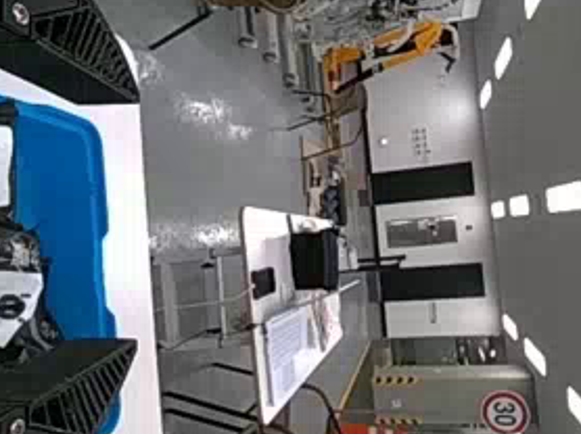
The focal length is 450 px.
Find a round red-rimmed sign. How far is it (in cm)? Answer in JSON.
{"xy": [502, 405], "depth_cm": 449.3}
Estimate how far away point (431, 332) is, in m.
7.653
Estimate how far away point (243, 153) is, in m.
3.208
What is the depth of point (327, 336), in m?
1.927
